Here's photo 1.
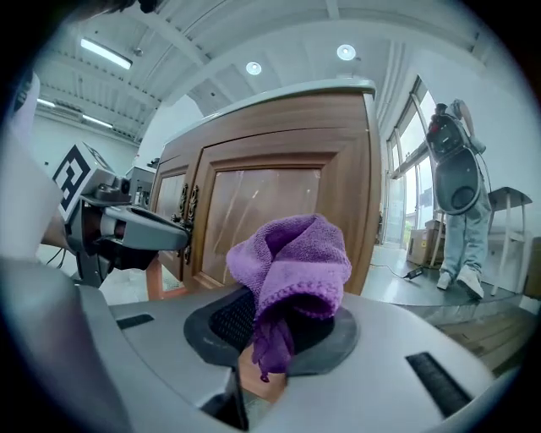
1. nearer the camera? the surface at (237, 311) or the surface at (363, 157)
surface at (237, 311)
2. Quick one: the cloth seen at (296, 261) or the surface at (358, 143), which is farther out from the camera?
surface at (358, 143)
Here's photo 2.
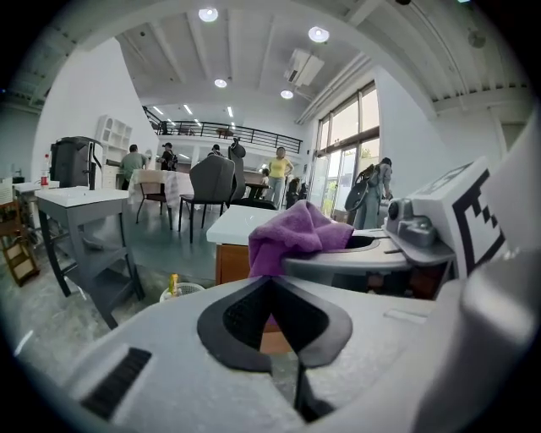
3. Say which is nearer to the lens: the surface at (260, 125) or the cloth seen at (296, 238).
cloth seen at (296, 238)
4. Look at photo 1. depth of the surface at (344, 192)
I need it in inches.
5
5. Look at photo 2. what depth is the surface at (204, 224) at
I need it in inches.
63
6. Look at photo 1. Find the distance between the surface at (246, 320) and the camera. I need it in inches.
3
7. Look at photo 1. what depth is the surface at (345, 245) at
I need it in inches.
4
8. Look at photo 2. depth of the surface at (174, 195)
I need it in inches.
45
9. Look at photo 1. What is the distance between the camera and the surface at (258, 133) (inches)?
7
